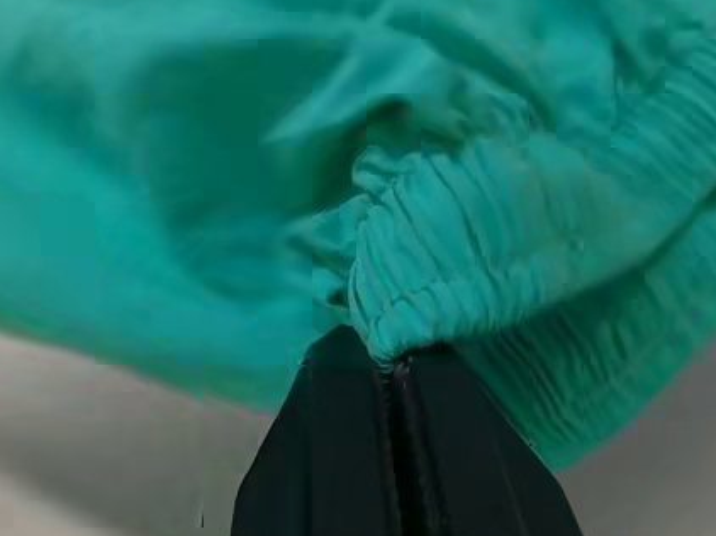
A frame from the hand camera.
Which one is closer up, the spot at pixel (548, 55) or the spot at pixel (352, 460)?
1) the spot at pixel (548, 55)
2) the spot at pixel (352, 460)
Answer: 2
What distance is there between the spot at pixel (335, 148) and the spot at pixel (548, 55)?
1) 18 millimeters
2) 10 millimeters
3) 61 millimeters
4) 33 millimeters
Answer: 4
In this picture, how far from the camera is the spot at pixel (467, 260)?
1) 246 millimeters
2) 174 millimeters
3) 123 millimeters
4) 87 millimeters
Answer: 4
Work out how far the spot at pixel (352, 460) is from the spot at pixel (156, 314).
1) 122 millimeters
2) 84 millimeters
3) 41 millimeters
4) 59 millimeters
Answer: 4
